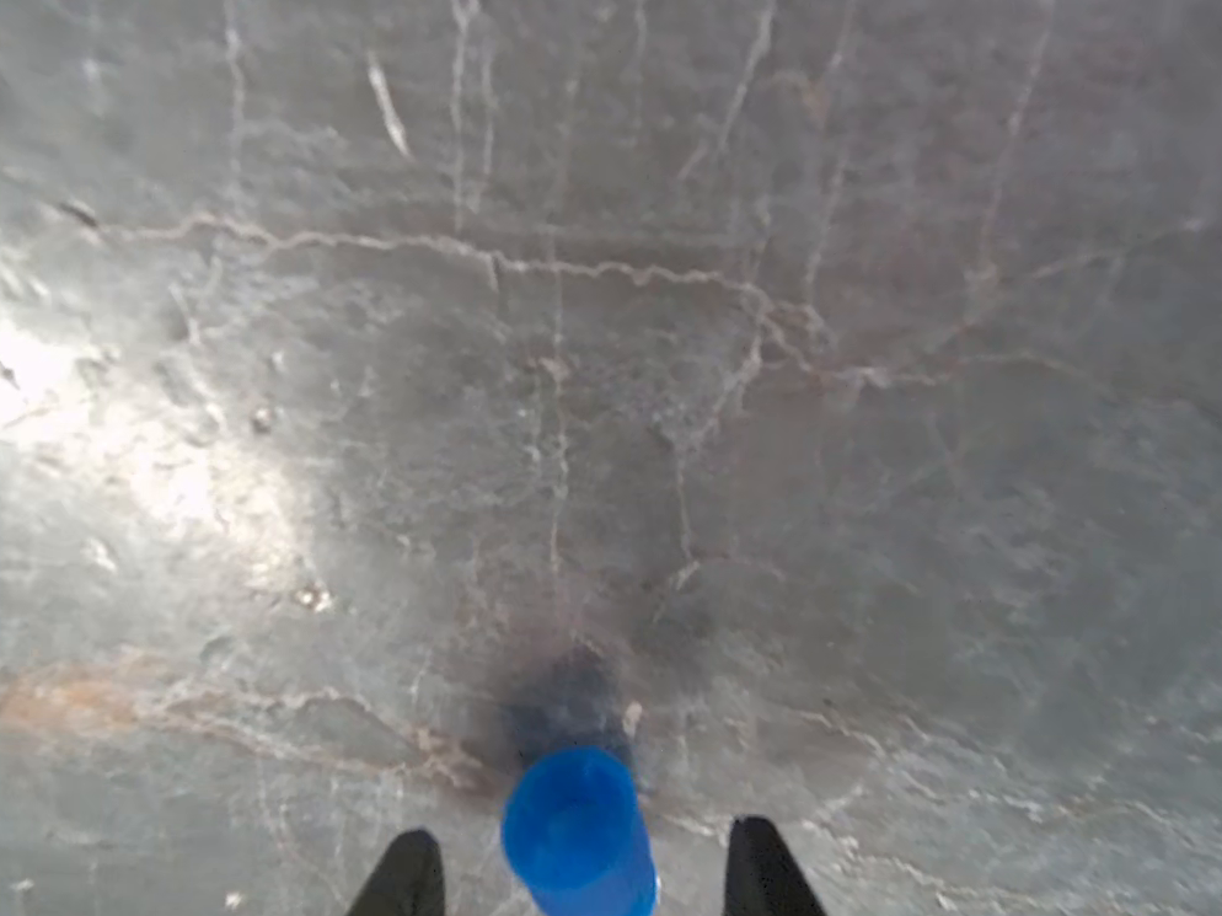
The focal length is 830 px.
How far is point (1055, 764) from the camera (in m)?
0.114
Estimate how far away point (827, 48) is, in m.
0.072
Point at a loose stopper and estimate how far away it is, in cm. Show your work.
Location: (579, 868)
Edge pixels: (510, 870), (648, 834)
Span in the image = √((648 − 510)² + (870 − 834)²) = 143 px
Real span ≈ 1.7 cm
Depth = focal length × real span ÷ span in the image = 830 × 1.7 ÷ 143 = 9.9 cm
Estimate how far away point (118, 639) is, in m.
0.092
